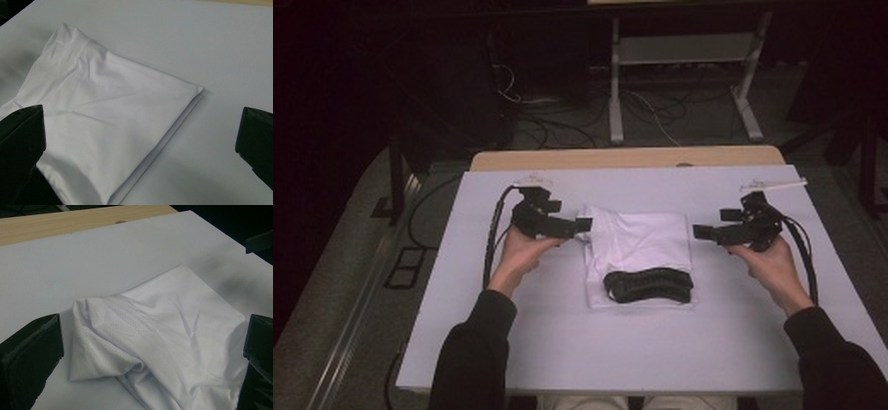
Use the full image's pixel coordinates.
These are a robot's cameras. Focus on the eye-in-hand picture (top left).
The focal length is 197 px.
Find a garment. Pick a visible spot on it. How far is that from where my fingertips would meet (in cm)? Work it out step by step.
Where the fingertips would meet: at (136, 107), depth ~ 11.2 cm
Garment: at (101, 119), depth ~ 21.0 cm
Forward = object depth - fingertip depth = 21.0 - 11.2 = 9.8 cm
Right of the fingertips ~ -2.9 cm
Down from the fingertips ~ 1.8 cm
Straight-line distance = sqrt(forward**2 + right**2 + down**2) = sqrt(9.8**2 + (-2.9)**2 + 1.8**2) = 10.4 cm
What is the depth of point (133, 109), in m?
0.20
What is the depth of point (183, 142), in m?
0.17
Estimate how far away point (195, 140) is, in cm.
16.6
